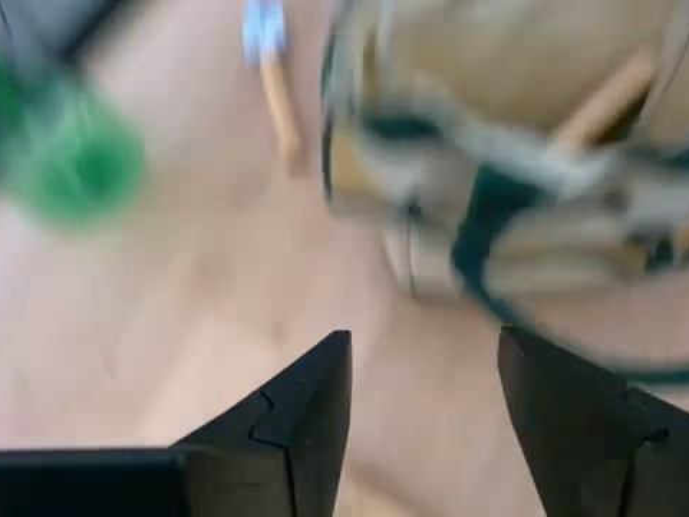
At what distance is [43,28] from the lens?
0.380m

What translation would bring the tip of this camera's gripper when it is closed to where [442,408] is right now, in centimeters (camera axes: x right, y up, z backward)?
(3.2, -5.7, -12.5)

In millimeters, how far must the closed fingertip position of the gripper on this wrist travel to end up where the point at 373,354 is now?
146

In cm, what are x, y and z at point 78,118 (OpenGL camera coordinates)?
(-15.4, 8.1, -28.1)

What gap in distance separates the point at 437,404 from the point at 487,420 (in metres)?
0.026

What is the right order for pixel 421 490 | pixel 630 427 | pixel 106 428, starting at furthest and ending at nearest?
pixel 106 428 > pixel 421 490 > pixel 630 427

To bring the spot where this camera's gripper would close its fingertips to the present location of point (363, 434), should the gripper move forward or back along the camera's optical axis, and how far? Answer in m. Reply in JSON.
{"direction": "forward", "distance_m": 0.127}

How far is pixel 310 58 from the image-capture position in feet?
1.130

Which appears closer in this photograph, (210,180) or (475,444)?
(475,444)

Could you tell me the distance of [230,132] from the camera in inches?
12.88

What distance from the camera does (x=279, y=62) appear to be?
34.2 cm

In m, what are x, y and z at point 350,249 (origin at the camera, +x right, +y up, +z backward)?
(0.004, 0.006, -0.278)

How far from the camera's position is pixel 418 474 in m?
0.223

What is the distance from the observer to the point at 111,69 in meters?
0.369

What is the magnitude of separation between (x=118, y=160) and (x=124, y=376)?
14.0 cm

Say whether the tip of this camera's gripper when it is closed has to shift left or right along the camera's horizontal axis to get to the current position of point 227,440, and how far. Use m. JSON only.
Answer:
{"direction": "left", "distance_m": 0.033}

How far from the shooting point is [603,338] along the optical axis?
9.22 inches

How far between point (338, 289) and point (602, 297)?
14.6 centimetres

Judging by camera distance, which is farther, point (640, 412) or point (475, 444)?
point (475, 444)

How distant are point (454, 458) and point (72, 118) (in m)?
0.282

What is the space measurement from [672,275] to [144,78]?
1.245ft

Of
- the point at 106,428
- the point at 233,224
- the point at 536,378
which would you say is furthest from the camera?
the point at 233,224

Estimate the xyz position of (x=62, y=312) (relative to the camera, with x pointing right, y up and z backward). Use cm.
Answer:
(-16.9, -3.3, -29.1)

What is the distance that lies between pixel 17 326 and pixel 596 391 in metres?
0.324

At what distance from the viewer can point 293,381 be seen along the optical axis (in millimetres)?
78

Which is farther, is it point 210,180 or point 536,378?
point 210,180

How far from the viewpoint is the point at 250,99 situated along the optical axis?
1.104 feet
